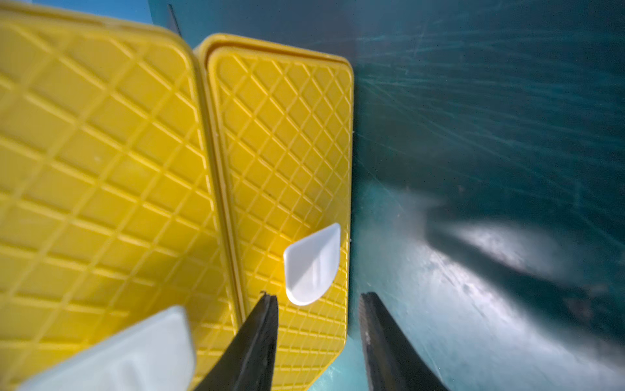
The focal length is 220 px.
### I need the actual distance from the white tab handle seen at column 312, row 264 to the surface at column 87, row 296, not the on-screen one. Roughly is fine. Tell me briefly.
Estimated: 8 cm.

### Please determine whether the surface at column 252, row 43 is closer to the camera than the white tab handle seen at column 312, row 264.
yes

### Range to the surface at column 314, row 224? Roughly is fine. Answer in a sentence.
It's roughly 11 cm from the lens.

### What's the distance to the surface at column 349, row 179 from the camera position? Roughly is fine. Answer in a sentence.
It's about 12 cm away.

